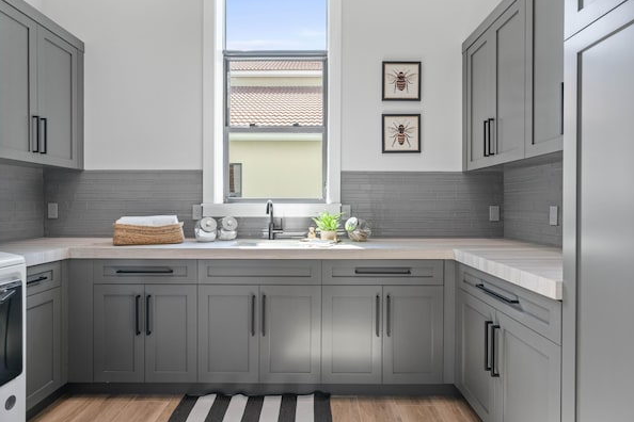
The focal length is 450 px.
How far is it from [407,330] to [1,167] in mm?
2807

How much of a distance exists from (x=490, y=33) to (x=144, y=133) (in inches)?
98.9

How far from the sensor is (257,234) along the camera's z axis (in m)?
3.41

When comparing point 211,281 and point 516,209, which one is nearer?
point 211,281

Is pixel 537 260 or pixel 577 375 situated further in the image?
pixel 537 260

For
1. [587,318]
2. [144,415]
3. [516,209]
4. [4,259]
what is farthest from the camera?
[516,209]

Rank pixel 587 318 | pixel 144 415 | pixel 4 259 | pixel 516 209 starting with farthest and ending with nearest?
pixel 516 209
pixel 144 415
pixel 4 259
pixel 587 318

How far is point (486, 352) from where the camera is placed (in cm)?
224

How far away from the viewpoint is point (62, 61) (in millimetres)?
3126

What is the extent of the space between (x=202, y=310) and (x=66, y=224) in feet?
4.82

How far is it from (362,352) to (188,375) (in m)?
1.06

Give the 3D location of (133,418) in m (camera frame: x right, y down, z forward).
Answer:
(-1.00, 1.14, 2.48)

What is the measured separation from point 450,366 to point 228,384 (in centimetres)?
135

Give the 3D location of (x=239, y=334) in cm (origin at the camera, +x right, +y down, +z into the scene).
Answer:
(-47, 74, 273)

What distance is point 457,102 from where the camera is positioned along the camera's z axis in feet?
11.1

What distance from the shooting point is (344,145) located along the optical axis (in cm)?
341

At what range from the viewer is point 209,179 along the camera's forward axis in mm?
3393

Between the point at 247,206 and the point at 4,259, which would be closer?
the point at 4,259

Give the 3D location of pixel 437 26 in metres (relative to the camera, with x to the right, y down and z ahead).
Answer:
(0.90, -1.39, 3.39)

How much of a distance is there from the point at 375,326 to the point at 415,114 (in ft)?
5.31

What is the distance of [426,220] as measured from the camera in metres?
3.42

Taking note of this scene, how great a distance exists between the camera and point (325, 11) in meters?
3.64

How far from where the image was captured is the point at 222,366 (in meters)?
2.73
